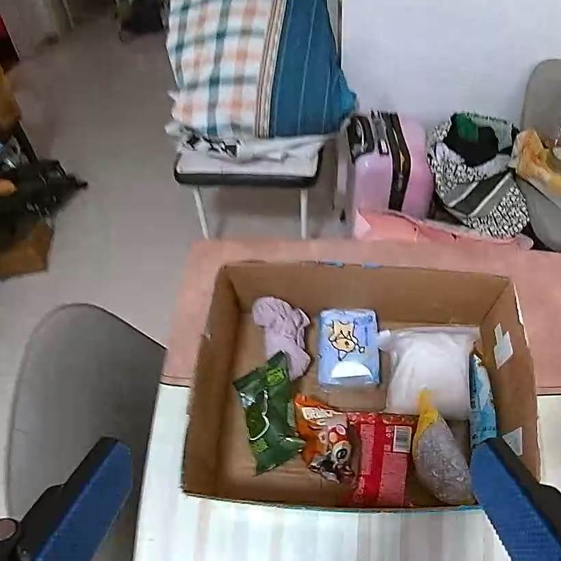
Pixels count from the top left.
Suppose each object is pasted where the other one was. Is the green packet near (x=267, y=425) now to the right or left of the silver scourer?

right

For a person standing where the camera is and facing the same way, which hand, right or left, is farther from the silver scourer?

left

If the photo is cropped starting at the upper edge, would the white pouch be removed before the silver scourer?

yes

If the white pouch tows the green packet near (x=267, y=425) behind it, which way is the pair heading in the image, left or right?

right

